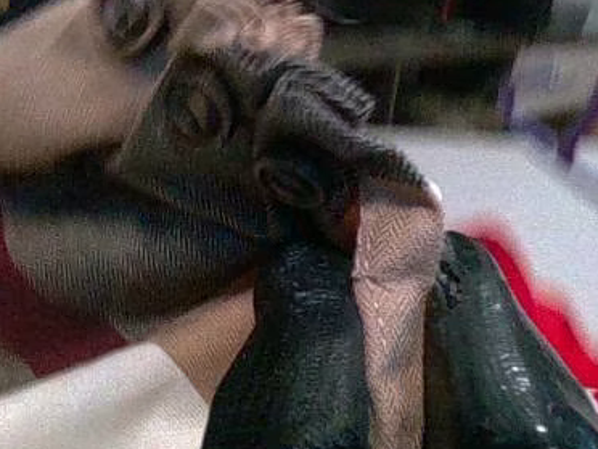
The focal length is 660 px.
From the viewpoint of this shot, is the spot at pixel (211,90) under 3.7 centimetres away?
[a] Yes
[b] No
b

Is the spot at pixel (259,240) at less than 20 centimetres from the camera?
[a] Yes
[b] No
a

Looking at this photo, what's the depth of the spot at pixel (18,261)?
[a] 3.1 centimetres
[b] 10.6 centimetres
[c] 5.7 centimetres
b

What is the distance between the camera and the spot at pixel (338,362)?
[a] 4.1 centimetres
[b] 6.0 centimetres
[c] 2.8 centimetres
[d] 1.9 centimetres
b

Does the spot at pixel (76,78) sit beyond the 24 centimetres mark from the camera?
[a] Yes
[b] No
b

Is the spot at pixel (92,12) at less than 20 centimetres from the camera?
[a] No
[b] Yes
b

